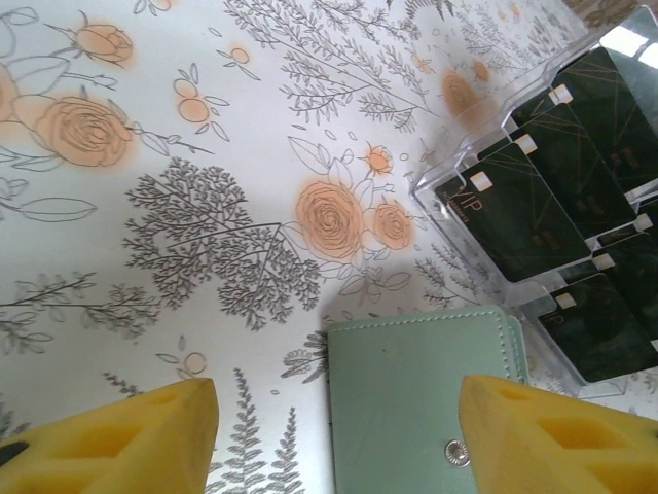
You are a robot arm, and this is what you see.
Q1. I'm curious how wide the cards at pixel x=535, y=196 is. Use a full sentence.
A1. From the image, the width of the cards at pixel x=535, y=196 is estimated at 2.0 inches.

Q2. Straight-line distance, the small metal snap at pixel x=448, y=449 to the table at pixel x=206, y=155? Use a full sentence.
A2. In the real scene, the small metal snap at pixel x=448, y=449 and the table at pixel x=206, y=155 are separated by 5.8 inches, point to point.

Q3. Please compare the table at pixel x=206, y=155 and the cards at pixel x=535, y=196 and say which is nearer to the camera. Use a full sentence.
A3. Measured from the camera, the closer of the table at pixel x=206, y=155 and the cards at pixel x=535, y=196 is the table.

